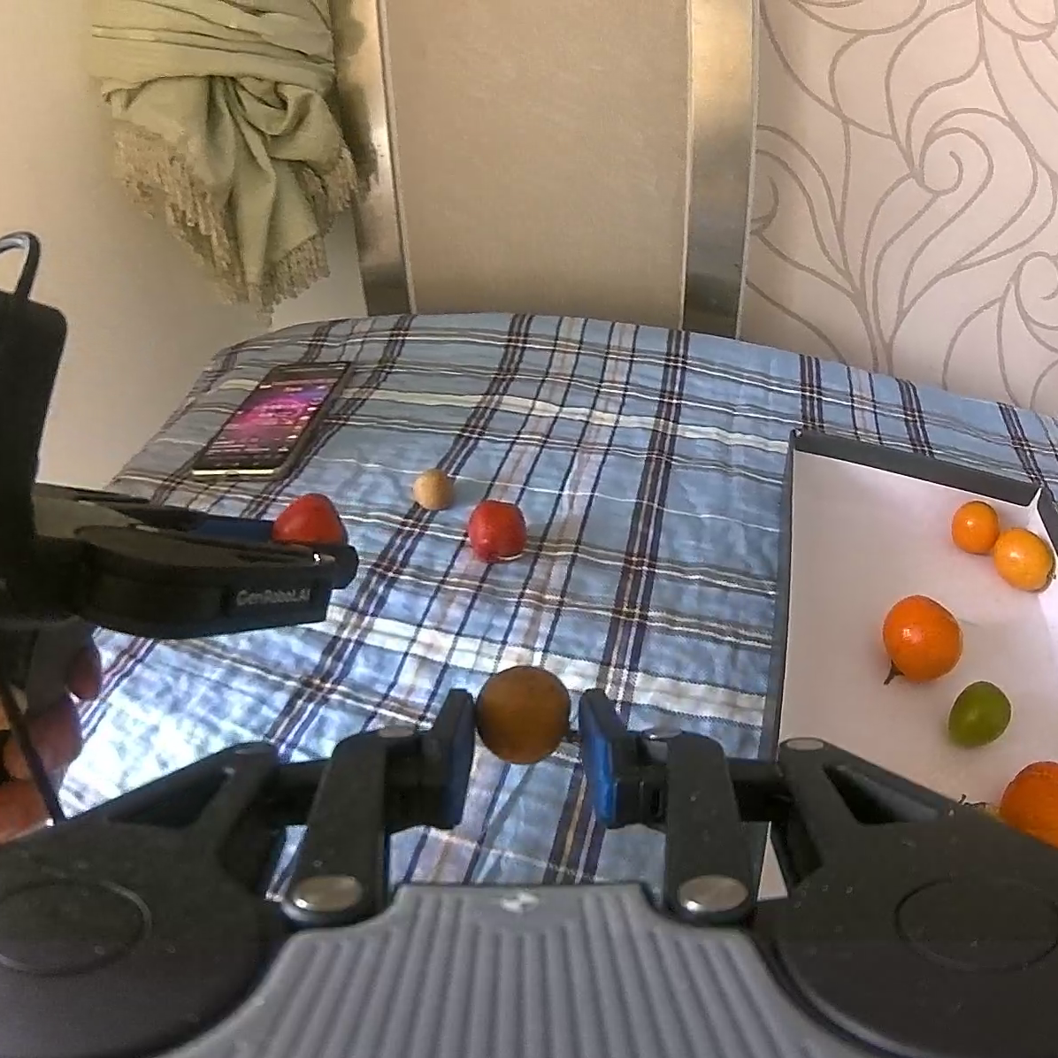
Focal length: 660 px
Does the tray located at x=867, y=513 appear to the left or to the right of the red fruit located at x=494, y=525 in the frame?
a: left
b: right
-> b
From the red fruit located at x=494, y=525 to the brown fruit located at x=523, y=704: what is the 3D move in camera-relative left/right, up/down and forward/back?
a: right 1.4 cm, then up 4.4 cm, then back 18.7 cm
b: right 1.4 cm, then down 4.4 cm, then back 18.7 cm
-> b
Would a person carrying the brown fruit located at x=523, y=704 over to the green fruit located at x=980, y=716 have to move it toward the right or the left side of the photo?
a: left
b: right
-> b
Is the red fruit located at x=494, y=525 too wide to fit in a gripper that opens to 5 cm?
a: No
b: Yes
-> a
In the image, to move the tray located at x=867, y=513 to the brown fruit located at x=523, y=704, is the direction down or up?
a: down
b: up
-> a
